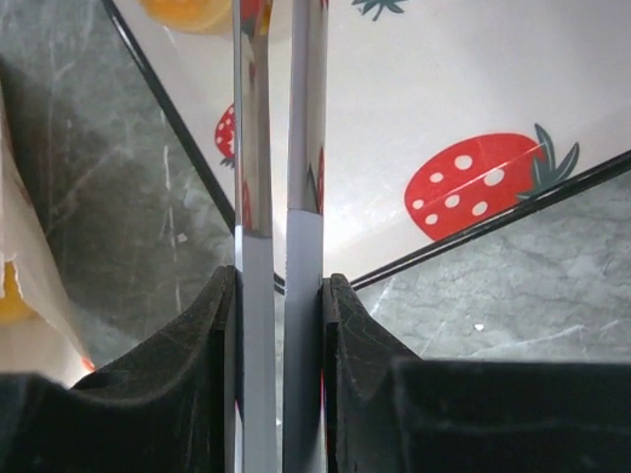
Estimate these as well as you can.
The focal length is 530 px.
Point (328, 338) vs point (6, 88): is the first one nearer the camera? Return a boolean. True
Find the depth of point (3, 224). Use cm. 28.2 cm.
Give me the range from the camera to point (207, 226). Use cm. 34.4 cm.
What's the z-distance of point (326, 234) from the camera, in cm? 29.0 cm.
